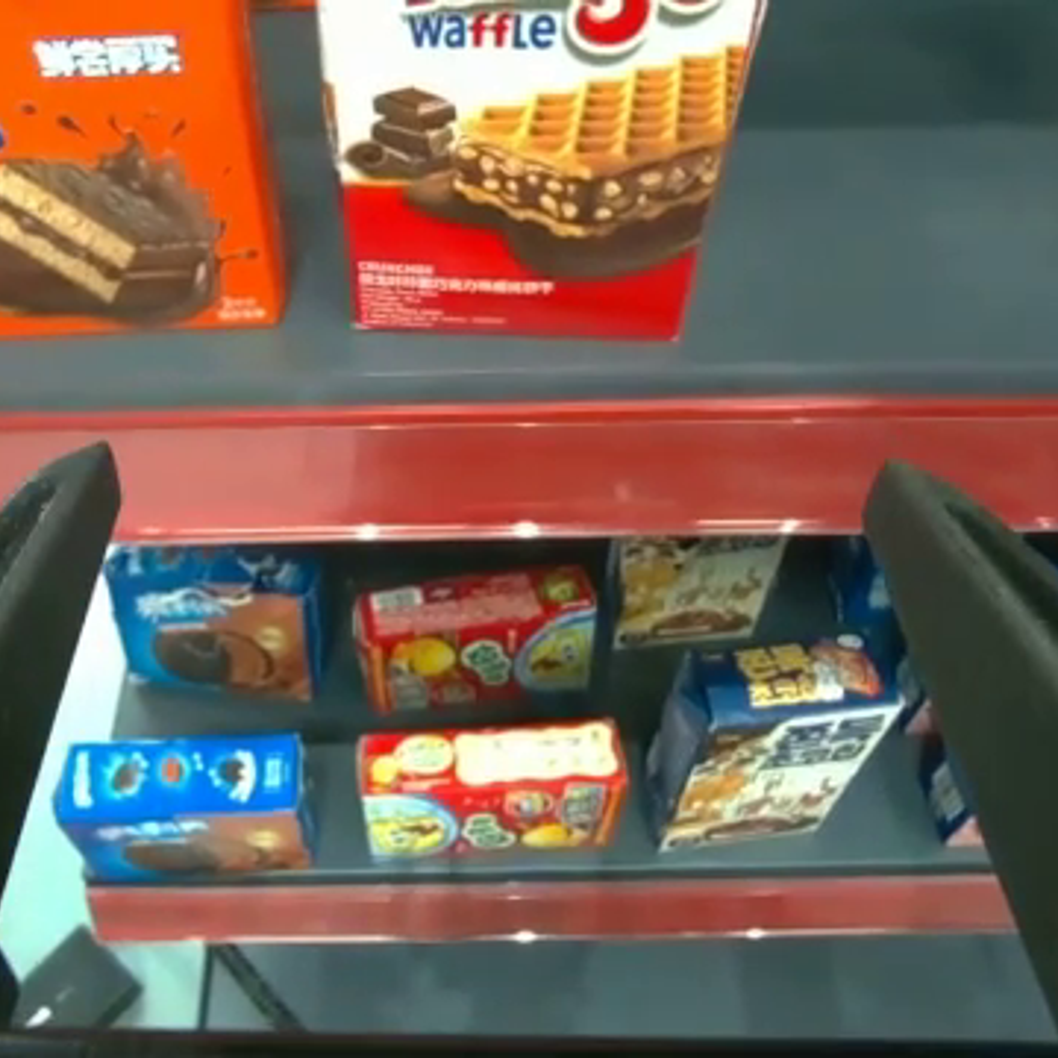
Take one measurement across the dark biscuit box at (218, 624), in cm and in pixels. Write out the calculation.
Real size ≈ 13.9 cm
Edge pixels: (119, 624), (321, 624)
Apparent size = 321 - 119 = 202 px
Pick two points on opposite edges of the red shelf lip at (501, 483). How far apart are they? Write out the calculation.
Real size ≈ 3.9 cm
Edge pixels: (500, 407), (503, 533)
Apparent size = √((503 - 500)² + (533 - 407)²) = 126 px
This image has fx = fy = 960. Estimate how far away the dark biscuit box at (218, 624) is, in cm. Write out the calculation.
Distance = focal length × real size / apparent size = 960 × 13.9 / 202 = 66.1 cm
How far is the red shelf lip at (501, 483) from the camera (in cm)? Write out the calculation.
Distance = focal length × real size / apparent size = 960 × 3.9 / 126 = 29.7 cm
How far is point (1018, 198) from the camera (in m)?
0.339
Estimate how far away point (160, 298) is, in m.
0.289
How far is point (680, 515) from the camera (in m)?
0.290
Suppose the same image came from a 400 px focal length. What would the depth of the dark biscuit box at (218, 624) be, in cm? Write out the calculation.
Distance = focal length × real size / apparent size = 400 × 13.9 / 202 = 27.5 cm
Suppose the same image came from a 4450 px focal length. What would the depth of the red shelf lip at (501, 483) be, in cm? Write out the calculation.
Distance = focal length × real size / apparent size = 4450 × 3.9 / 126 = 137.7 cm
